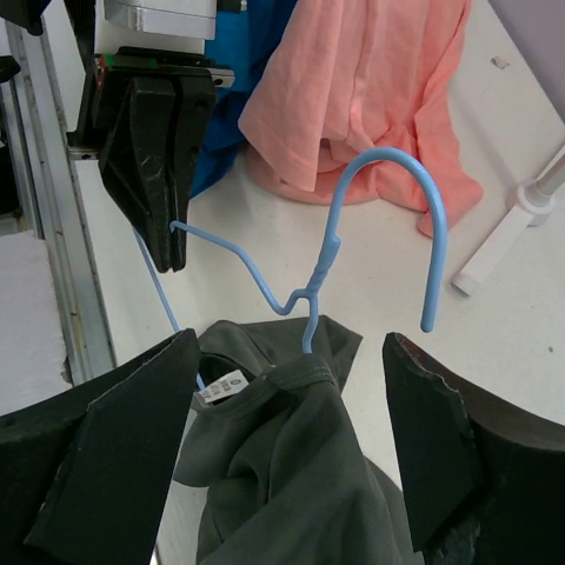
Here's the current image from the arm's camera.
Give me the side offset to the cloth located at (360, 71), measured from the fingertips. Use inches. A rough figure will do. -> right: 2 in
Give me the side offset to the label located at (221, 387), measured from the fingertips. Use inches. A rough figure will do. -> left: 2 in
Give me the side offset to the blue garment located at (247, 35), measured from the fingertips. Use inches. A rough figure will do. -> left: 2 in
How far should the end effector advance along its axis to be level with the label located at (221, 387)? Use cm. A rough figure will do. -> around 5 cm
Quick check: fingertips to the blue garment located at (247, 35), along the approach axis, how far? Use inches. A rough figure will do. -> around 12 in
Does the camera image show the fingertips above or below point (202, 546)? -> above
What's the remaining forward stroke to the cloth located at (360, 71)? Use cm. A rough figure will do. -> around 32 cm
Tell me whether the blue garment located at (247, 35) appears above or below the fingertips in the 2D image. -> above
